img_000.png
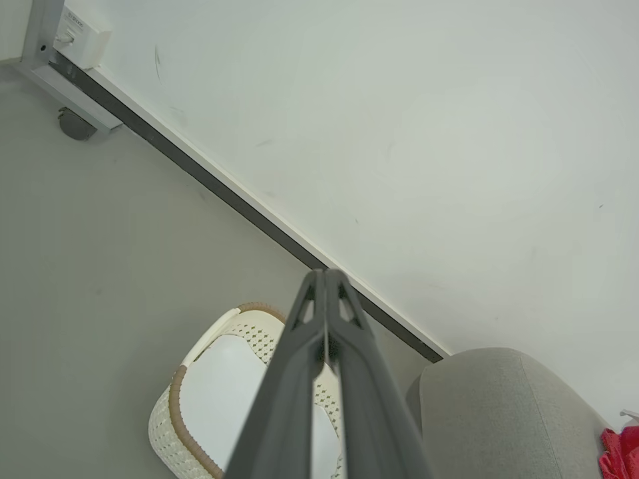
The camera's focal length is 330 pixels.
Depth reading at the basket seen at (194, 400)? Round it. 44 cm.
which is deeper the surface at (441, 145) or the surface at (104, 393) The surface at (441, 145).
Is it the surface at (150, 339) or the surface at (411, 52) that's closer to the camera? The surface at (150, 339).
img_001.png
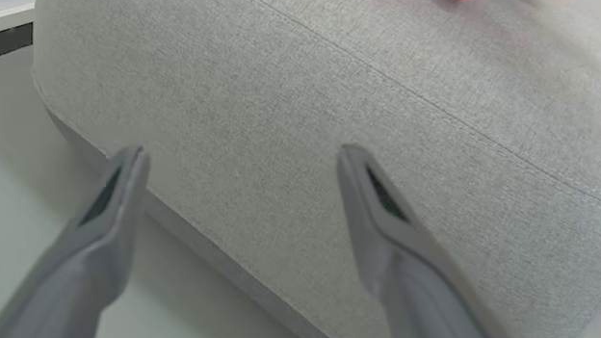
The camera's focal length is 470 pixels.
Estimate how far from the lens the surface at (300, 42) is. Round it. 34 cm.
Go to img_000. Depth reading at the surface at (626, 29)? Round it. 51 cm.
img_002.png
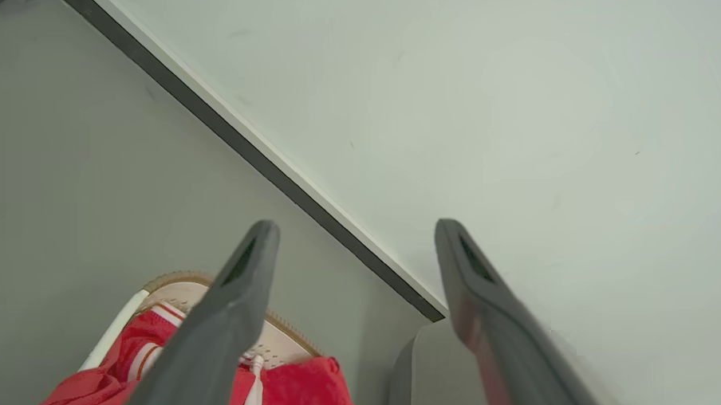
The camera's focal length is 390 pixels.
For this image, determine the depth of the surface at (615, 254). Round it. 85 cm.
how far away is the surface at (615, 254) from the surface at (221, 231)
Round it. 81 cm.
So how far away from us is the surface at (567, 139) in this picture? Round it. 70 cm.
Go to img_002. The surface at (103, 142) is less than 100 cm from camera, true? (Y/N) Y.
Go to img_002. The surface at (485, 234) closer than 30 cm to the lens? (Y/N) N.
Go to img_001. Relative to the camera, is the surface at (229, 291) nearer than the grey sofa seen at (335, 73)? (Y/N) N.
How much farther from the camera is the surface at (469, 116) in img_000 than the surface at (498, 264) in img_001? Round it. 29 cm.
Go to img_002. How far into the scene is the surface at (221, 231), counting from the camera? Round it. 67 cm.
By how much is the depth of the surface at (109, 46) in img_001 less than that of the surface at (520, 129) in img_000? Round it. 24 cm.
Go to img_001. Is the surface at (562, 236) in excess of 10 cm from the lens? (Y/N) Y.
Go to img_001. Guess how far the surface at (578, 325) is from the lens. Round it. 35 cm.
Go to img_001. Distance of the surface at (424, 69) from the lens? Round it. 34 cm.
